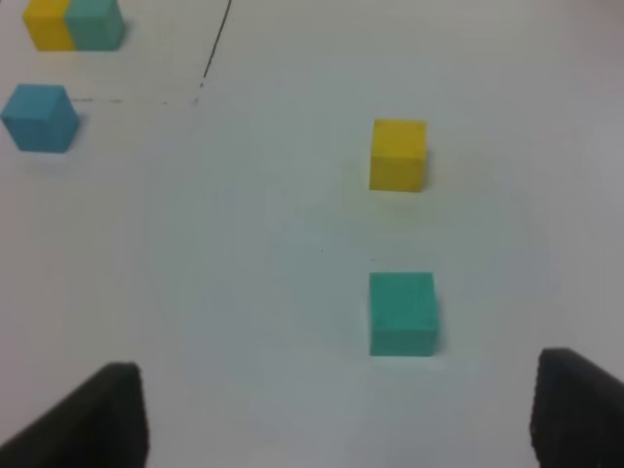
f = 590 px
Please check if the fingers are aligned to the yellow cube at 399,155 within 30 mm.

No

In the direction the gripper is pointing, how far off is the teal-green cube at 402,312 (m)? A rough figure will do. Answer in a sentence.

Moving straight along its axis, the tool tip reaches the level of the teal-green cube at 402,312 after 0.22 m.

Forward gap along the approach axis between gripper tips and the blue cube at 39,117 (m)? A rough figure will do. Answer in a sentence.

Projected onto the approach axis, the distance from the fingertips to the blue cube at 39,117 comes to 0.38 m.

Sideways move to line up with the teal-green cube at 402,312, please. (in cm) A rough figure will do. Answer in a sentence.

The lateral offset of the teal-green cube at 402,312 from the gripper fingertips is 5 cm right.

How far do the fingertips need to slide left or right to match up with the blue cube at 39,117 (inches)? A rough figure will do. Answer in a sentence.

To be in line with the blue cube at 39,117, the fingertips should slide 9 in left.

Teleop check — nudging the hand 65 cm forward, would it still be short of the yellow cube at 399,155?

No

